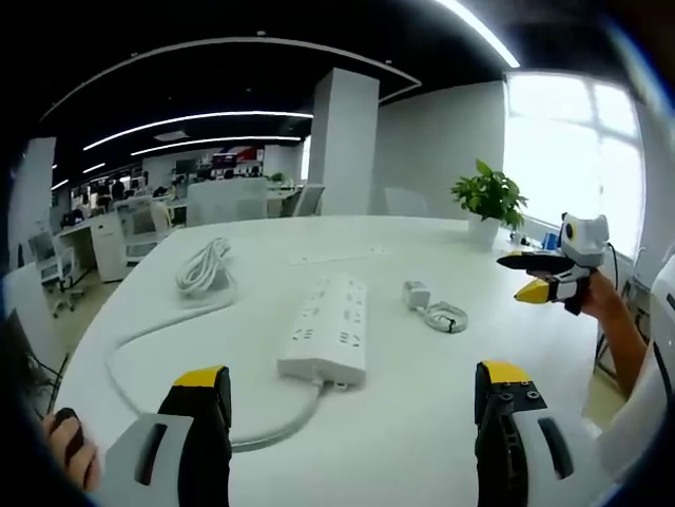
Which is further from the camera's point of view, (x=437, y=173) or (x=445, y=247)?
(x=437, y=173)

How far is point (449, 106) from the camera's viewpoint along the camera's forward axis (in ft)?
6.739

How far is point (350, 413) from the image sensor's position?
0.174 meters

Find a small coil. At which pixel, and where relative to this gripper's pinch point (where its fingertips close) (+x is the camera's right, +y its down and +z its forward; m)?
(447, 316), offset (0.164, 0.034, 0.201)

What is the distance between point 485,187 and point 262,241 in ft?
2.821

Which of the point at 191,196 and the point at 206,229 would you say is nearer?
the point at 206,229

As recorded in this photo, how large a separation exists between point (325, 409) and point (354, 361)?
0.187ft

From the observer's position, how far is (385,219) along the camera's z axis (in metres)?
1.155

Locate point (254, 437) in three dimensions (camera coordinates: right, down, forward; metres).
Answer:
(-0.079, 0.150, 0.136)

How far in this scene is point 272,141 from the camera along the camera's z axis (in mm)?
4586

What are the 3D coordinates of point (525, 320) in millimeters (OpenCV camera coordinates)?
(340, 108, 312)

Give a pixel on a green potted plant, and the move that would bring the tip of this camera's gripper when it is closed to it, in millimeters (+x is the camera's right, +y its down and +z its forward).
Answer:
[488,201], offset (560, -294, 598)

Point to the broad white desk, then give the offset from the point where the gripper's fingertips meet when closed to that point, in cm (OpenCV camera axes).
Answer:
[443, 421], offset (9.5, 10.1, 3.5)

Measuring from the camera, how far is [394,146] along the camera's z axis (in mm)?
3090

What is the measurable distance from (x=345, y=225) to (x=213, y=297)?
677 millimetres

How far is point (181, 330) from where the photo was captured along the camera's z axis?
24.5cm

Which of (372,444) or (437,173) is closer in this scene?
(372,444)

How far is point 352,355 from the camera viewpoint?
0.704 ft

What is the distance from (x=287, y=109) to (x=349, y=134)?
7.313 ft

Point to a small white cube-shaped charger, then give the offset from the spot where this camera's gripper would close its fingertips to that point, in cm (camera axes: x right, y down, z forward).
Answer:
(416, 294), offset (11.3, -0.2, 21.8)

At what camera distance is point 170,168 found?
3.665 m

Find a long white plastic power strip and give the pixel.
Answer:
(327,327)
